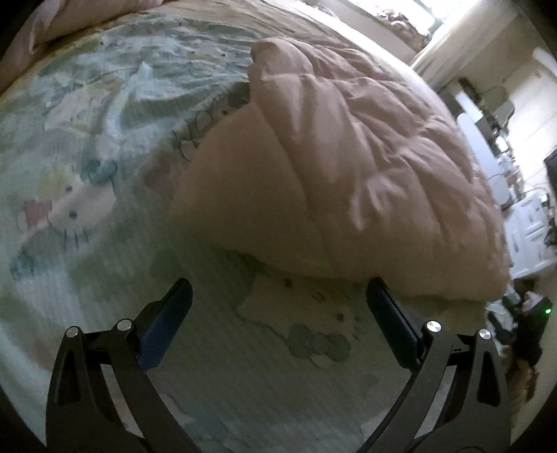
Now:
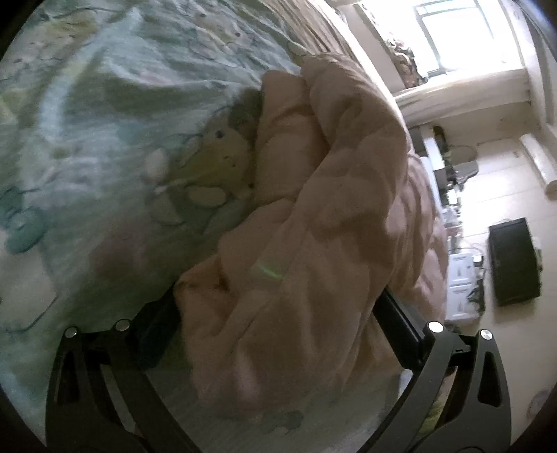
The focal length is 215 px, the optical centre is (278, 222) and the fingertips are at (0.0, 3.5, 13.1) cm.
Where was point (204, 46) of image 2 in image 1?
[201, 70]
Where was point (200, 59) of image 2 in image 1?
[201, 78]
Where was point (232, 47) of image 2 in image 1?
[222, 64]
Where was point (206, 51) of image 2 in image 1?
[203, 72]
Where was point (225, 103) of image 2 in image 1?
[221, 92]
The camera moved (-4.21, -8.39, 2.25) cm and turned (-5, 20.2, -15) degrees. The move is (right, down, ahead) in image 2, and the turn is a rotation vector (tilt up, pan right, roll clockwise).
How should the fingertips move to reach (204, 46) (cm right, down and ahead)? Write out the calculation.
In image 1: (201, 70)
Lens distortion: too large to triangulate
Depth ≈ 13.1 cm
Right of the camera ≈ -6.4 cm
Down from the camera ≈ -15.2 cm
From the fingertips = (right, down, depth) − fingertips = (-6.4, -15.2, 13.1) − (0.0, 3.5, 13.1) = (-6.4, -18.7, 0.0) cm
Between the fingers? no
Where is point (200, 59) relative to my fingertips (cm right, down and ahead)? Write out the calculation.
In image 1: (201, 78)
Lens distortion: too large to triangulate
Depth ≈ 12.8 cm
Right of the camera ≈ -6.3 cm
Down from the camera ≈ -13.2 cm
From the fingertips = (right, down, depth) − fingertips = (-6.3, -13.2, 12.8) − (0.0, 3.5, 13.1) = (-6.3, -16.7, -0.3) cm
Between the fingers? no
